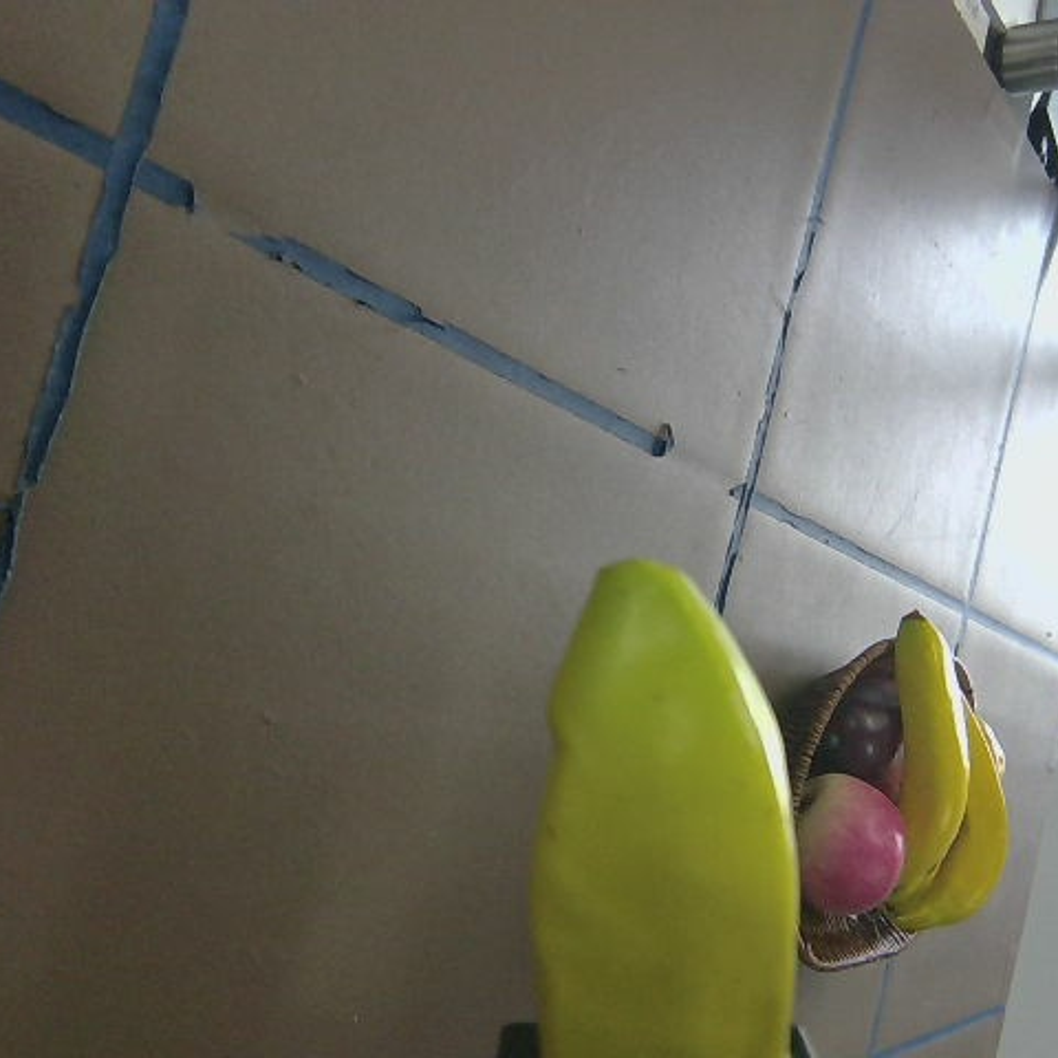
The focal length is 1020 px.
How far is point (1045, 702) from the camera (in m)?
1.147
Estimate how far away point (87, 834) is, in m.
0.339
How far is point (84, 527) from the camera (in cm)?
32.5
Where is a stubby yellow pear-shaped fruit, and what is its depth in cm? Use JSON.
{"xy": [666, 860], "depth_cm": 13.4}
